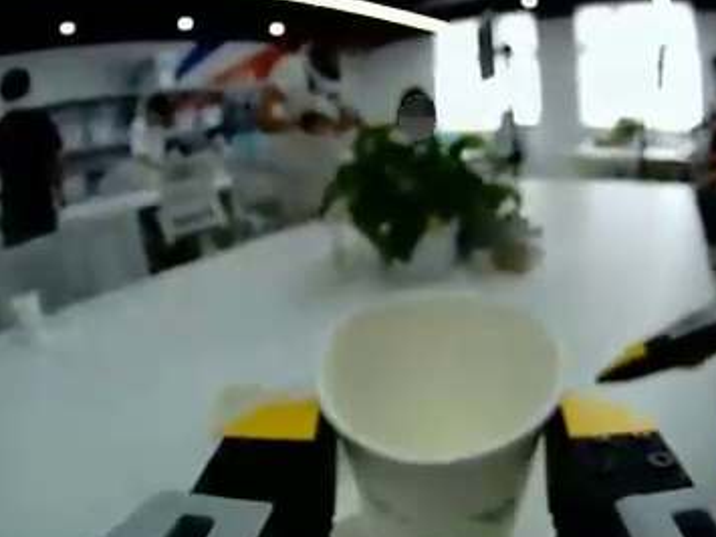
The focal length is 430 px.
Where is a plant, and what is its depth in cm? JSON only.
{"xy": [400, 186], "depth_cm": 81.0}
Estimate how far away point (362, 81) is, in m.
7.299
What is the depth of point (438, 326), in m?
0.128
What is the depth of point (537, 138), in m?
5.782
